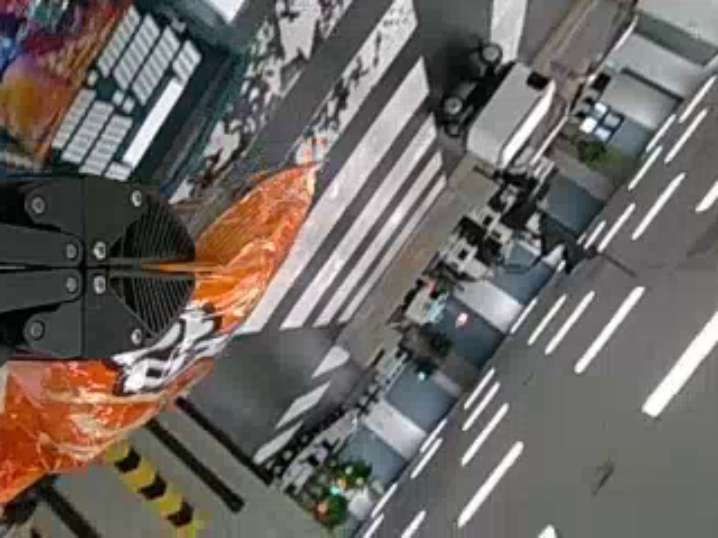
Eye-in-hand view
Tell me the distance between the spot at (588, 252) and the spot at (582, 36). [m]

It comes to 3.000 meters.

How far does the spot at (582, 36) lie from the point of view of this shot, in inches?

Approximately 256.9 inches.

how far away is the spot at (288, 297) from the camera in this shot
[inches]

Depth: 151.4 inches.

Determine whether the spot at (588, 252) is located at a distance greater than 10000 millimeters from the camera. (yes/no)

no

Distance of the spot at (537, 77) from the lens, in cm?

I'd estimate 390.9 centimeters.

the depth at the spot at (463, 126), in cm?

That's 419.7 centimeters.

